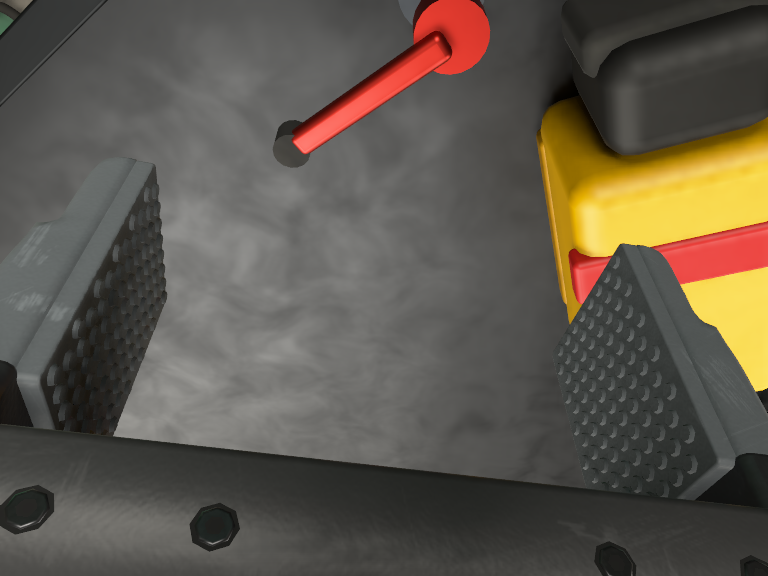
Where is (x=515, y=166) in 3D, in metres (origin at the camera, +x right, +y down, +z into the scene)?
(0.094, -0.087, 0.420)

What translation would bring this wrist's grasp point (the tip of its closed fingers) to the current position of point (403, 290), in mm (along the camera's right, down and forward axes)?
(17, 6, 374)

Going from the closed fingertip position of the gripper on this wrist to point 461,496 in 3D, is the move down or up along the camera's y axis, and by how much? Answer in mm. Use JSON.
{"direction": "down", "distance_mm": 27}

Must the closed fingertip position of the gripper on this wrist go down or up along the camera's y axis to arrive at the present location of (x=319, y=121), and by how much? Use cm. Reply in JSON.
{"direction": "up", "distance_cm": 8.2}

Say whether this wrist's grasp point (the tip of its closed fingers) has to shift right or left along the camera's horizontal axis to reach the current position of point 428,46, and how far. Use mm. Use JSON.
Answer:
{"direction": "right", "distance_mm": 21}

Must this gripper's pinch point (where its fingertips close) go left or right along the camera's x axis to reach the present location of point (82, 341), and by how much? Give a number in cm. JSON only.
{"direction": "left", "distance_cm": 4.4}

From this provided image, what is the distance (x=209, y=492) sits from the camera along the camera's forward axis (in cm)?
6.1

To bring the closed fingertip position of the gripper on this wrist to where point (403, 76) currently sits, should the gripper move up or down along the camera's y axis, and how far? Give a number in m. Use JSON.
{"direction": "up", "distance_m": 0.099}

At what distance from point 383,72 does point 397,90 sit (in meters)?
0.011

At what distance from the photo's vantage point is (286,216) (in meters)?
0.452

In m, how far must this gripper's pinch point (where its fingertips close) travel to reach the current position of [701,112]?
0.231

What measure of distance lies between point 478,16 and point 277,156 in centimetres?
12.3

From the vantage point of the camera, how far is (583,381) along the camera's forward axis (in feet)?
0.430

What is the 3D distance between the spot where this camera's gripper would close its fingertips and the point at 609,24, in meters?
0.220

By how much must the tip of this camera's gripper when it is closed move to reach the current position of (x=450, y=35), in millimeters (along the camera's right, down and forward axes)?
(32, -115, 145)

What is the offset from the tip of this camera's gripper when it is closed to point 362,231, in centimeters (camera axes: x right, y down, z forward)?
(-1.6, -4.1, 33.0)

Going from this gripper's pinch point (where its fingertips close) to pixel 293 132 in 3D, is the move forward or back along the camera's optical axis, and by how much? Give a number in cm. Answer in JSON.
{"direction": "forward", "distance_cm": 17.7}

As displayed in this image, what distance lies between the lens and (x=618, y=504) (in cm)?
7.0

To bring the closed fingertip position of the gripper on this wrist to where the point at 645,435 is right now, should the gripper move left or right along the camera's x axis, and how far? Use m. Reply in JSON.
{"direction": "right", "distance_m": 0.047}
